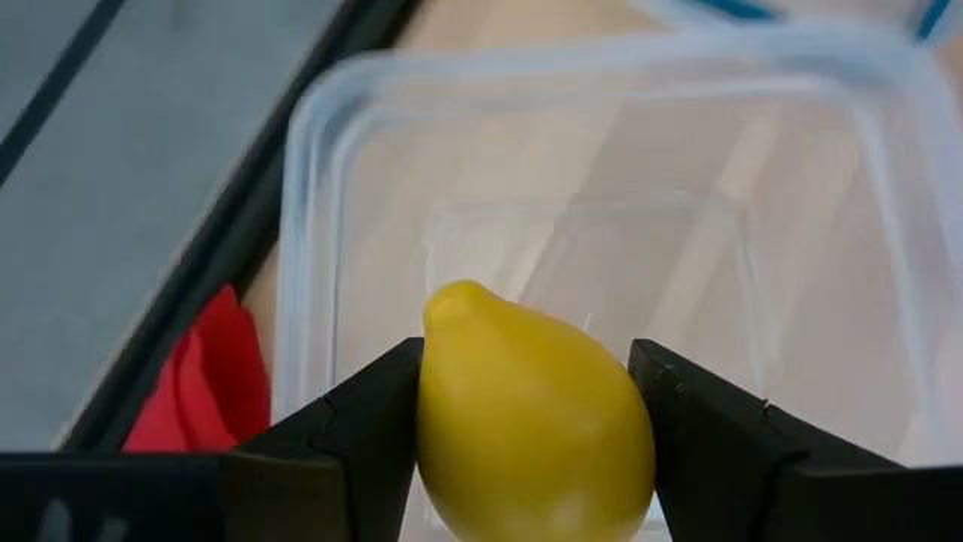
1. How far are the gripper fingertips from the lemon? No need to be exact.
~4 centimetres
